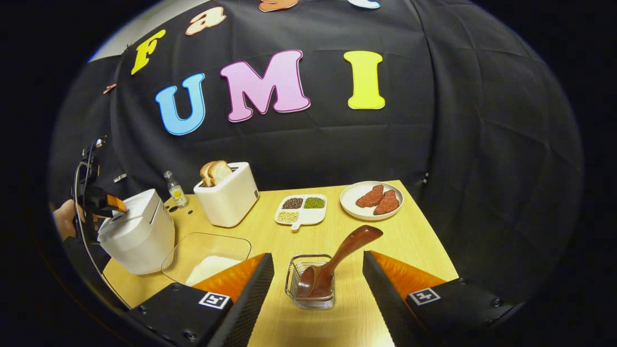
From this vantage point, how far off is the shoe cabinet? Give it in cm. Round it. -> No shoe cabinet in view, so I can't say.
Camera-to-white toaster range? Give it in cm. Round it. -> 49 centimeters
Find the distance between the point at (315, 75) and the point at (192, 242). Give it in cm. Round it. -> 80 centimeters
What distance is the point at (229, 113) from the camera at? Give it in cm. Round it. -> 67 centimeters
